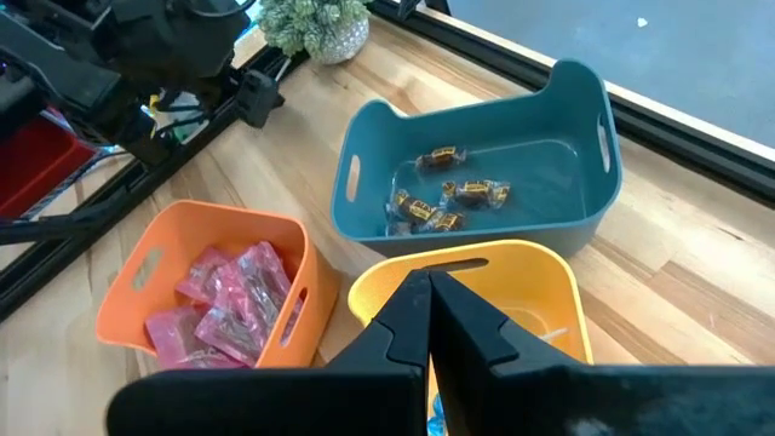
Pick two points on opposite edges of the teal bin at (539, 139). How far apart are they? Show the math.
Actual size: about 20.8 cm
Opposite edges: (340, 158), (619, 158)
Apparent size = 619 - 340 = 279 px
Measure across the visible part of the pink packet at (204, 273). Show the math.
Actual size: about 5.5 cm
Opposite edges: (192, 298), (217, 249)
Apparent size = sqrt((217 - 192)^2 + (298 - 249)^2) = 55 px
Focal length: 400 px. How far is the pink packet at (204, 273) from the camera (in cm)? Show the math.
Distance = focal length * actual size / apparent size = 400 * 5.5 / 55 = 40.0 cm
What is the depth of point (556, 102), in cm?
32.0
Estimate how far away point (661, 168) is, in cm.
31.1
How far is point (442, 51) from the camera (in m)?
0.476
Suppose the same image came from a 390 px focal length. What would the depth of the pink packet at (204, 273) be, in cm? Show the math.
Distance = focal length * actual size / apparent size = 390 * 5.5 / 55 = 39.0 cm
